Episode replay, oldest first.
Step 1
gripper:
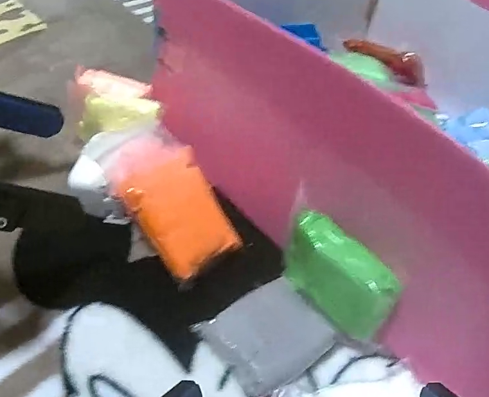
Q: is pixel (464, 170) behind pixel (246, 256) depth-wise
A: No.
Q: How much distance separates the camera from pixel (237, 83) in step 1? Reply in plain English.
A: The estimated depth of pixel (237, 83) in step 1 from the camera is 0.207 m.
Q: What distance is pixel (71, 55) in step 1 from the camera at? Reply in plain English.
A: Pixel (71, 55) in step 1 is at a depth of 0.362 m.
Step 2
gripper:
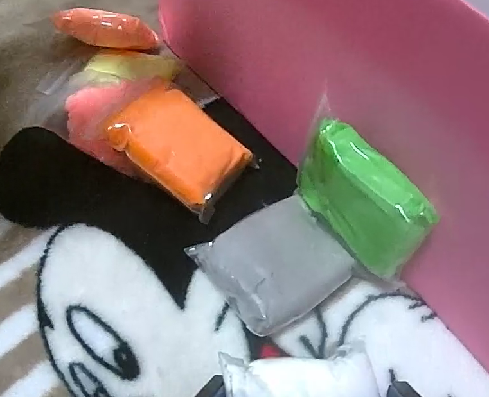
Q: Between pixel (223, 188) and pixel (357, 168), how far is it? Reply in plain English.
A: The real-world distance between pixel (357, 168) and pixel (223, 188) is approximately 0.059 m.
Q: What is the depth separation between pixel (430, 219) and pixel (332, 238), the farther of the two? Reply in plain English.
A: The distance from the camera to pixel (332, 238) minus the distance to pixel (430, 219) comes out to 0.030 m.
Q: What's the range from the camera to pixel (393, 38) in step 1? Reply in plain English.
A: The distance between the lens and pixel (393, 38) in step 1 is 0.359 m.
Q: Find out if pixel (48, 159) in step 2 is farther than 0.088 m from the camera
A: Yes.
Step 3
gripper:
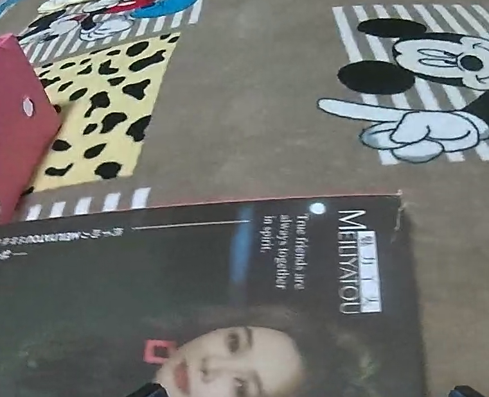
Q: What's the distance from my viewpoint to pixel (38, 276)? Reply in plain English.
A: Pixel (38, 276) is at a depth of 0.258 m.
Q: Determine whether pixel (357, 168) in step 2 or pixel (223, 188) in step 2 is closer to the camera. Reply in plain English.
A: Looking at pixel (357, 168) in step 2 and pixel (223, 188) in step 2, the camera sits closer to pixel (357, 168) in step 2.
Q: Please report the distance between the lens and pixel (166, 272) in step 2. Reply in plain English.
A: Relative to the camera, pixel (166, 272) in step 2 sits at a depth of 0.173 m.
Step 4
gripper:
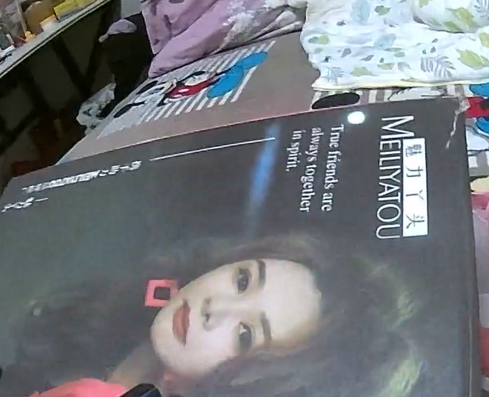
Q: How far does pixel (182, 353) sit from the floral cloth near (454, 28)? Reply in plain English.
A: The actual distance between the floral cloth near (454, 28) and pixel (182, 353) is close to 0.763 m.
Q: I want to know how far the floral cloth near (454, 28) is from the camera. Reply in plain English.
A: Relative to the camera, the floral cloth near (454, 28) sits at a depth of 0.720 m.
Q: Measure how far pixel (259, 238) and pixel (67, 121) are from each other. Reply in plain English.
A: Pixel (259, 238) and pixel (67, 121) sit about 2.045 m from each other.
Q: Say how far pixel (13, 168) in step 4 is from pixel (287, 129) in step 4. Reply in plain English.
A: The distance from pixel (13, 168) in step 4 to pixel (287, 129) in step 4 is 1.991 m.
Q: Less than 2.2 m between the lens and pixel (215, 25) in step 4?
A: Yes.
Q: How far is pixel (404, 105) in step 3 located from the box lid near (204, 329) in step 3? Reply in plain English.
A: As the crow flies, pixel (404, 105) in step 3 to the box lid near (204, 329) in step 3 is 0.246 m.
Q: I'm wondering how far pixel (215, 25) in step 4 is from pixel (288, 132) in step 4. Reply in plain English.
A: distance from pixel (288, 132) in step 4 to pixel (215, 25) in step 4 is roughly 0.998 m
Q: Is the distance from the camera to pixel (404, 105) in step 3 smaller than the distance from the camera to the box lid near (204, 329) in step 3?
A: No.
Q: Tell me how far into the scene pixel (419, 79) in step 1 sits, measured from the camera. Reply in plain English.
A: In camera coordinates, pixel (419, 79) in step 1 has a depth of 0.337 m.
